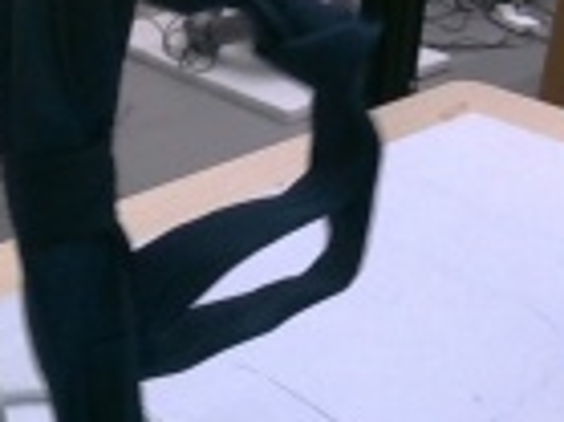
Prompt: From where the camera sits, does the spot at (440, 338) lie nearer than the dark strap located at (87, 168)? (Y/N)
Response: N

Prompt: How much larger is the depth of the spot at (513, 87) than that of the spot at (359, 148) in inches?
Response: 95

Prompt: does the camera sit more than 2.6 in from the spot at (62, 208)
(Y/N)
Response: Y

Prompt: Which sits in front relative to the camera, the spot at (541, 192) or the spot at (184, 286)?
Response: spot at (184, 286)

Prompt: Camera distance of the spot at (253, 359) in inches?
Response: 15

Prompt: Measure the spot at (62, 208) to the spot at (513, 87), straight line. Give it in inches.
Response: 101

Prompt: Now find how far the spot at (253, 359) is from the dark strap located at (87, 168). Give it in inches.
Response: 10

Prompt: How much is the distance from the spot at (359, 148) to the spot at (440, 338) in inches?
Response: 10

